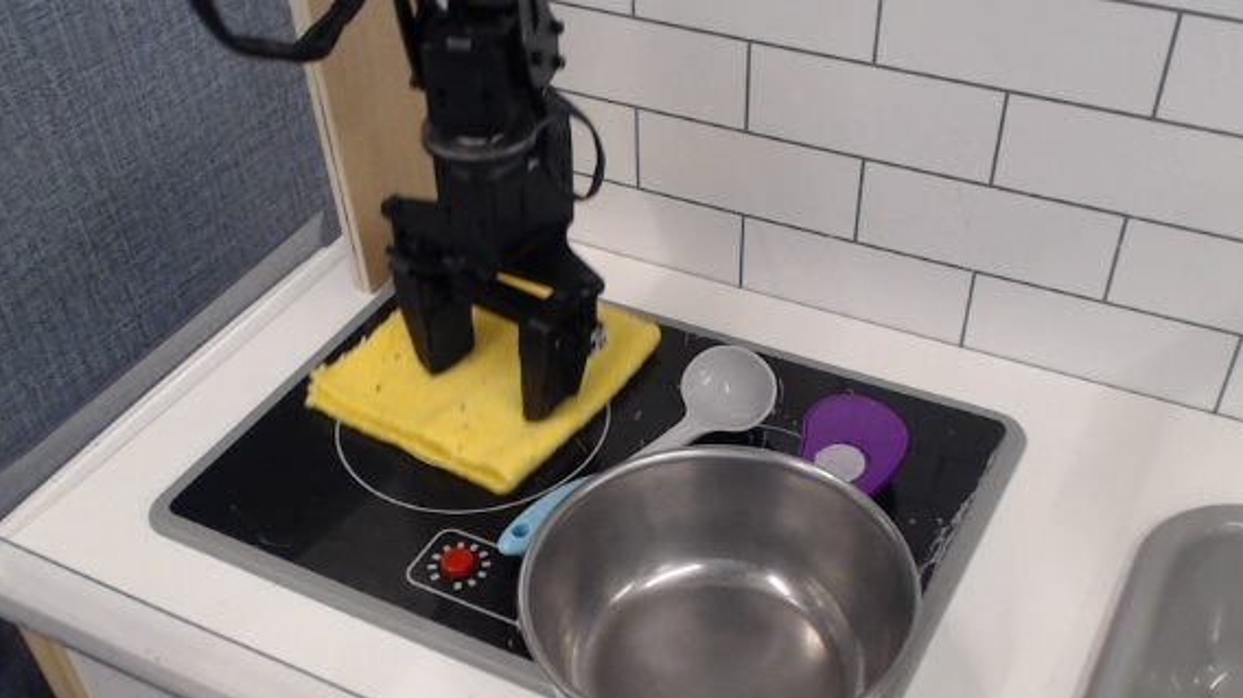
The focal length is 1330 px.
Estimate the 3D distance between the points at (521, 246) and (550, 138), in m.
0.039
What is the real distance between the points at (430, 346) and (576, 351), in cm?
7.6
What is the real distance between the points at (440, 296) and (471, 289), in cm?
2.4
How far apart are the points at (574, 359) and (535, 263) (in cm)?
4.5
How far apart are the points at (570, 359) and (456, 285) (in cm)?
5.1
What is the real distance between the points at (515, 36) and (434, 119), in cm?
3.9
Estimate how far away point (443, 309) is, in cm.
52.7
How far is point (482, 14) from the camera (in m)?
0.446
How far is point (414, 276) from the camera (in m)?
0.504
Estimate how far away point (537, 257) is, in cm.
47.9
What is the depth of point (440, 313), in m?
0.524
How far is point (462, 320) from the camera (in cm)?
53.5
